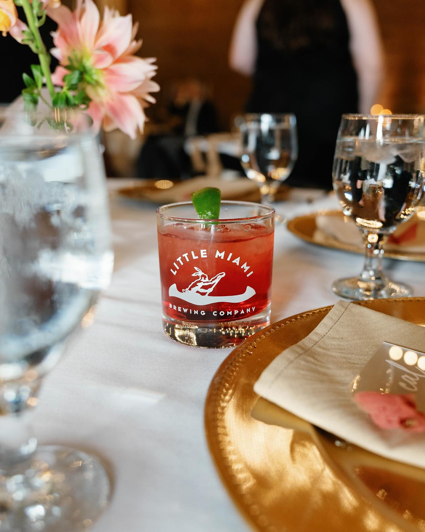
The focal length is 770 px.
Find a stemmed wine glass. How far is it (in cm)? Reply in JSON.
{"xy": [269, 149], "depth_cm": 124.4}
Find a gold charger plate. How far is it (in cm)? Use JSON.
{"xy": [192, 185], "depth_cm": 132.5}
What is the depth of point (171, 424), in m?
0.659
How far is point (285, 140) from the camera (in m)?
1.252
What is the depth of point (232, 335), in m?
0.752
